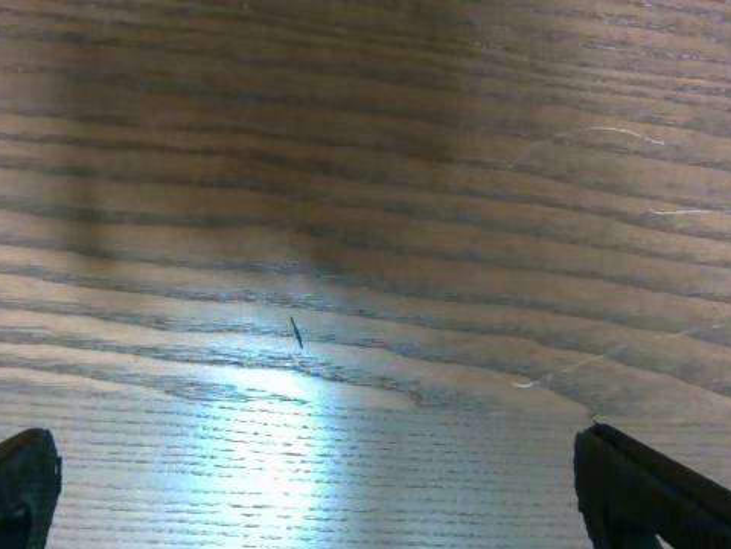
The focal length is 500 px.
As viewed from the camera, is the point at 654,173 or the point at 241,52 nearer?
the point at 241,52

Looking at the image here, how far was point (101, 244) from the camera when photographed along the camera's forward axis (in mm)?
139

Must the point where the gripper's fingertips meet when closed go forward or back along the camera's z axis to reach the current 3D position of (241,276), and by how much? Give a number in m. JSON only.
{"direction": "forward", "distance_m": 0.052}

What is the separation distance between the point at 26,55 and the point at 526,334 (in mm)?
167

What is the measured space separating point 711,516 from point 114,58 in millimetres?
156

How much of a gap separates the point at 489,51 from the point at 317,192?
0.208 ft

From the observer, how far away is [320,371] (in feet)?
0.51

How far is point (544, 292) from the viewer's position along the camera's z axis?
6.35 inches

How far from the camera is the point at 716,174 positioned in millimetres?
161

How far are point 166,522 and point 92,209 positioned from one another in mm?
105

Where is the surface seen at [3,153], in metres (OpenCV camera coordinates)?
(-0.100, -0.033, 0.130)

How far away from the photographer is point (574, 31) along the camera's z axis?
145 millimetres

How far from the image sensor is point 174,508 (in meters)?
0.16

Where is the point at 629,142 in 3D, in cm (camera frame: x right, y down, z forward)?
(8.0, -4.0, 15.4)

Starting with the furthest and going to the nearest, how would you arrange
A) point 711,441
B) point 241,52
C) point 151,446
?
1. point 711,441
2. point 151,446
3. point 241,52

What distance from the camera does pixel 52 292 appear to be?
0.14 m

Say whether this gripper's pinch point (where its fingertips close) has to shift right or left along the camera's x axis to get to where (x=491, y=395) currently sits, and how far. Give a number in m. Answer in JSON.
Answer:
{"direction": "right", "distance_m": 0.048}

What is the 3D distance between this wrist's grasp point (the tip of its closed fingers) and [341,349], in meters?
0.06

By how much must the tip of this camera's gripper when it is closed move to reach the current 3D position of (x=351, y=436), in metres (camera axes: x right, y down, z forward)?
(0.001, 0.020, 0.068)

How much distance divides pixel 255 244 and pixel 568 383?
113 mm

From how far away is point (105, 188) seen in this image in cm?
13.6

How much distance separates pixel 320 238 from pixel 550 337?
82 mm

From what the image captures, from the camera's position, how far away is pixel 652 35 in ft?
0.49

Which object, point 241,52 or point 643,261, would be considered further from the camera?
point 643,261

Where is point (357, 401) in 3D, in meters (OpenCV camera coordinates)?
(-0.003, 0.041, 0.160)

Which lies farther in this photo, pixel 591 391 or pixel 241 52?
pixel 591 391

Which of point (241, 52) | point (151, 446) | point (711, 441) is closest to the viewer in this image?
point (241, 52)
